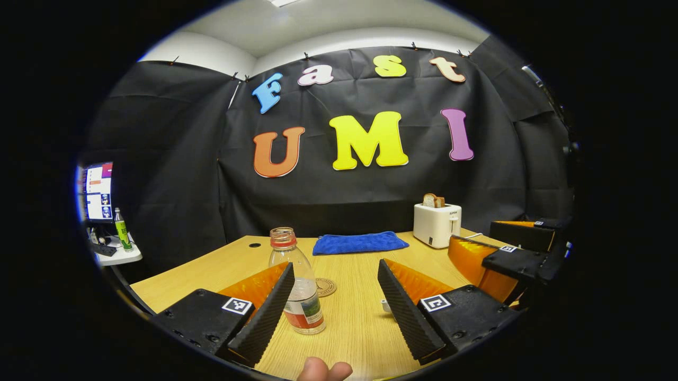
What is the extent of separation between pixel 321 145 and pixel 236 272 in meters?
0.668

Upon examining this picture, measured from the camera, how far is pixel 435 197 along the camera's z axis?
1.762 feet

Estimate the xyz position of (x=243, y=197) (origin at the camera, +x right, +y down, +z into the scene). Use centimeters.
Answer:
(-49.5, 1.7, 78.6)

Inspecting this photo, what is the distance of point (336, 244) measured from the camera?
0.589 m

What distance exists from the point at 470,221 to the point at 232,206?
4.138 ft

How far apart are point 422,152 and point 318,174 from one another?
0.494 meters

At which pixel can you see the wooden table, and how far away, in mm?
(360, 318), 212 mm

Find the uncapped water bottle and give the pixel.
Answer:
(296, 286)

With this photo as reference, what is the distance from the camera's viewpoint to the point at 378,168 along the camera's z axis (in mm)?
723

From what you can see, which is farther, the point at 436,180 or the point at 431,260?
the point at 436,180

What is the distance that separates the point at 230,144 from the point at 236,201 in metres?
0.386

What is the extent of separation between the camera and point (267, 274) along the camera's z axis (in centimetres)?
11.3

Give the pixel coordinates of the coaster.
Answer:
(325, 288)

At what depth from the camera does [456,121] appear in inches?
24.24

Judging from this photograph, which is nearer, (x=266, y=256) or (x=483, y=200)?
(x=266, y=256)

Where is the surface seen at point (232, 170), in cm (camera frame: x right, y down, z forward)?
(-58.8, -15.5, 80.0)

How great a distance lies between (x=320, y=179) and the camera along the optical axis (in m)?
0.742

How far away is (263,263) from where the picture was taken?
448 mm

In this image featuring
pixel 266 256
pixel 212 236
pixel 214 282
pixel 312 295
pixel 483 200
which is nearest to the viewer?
pixel 312 295

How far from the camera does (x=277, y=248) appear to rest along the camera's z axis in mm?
161
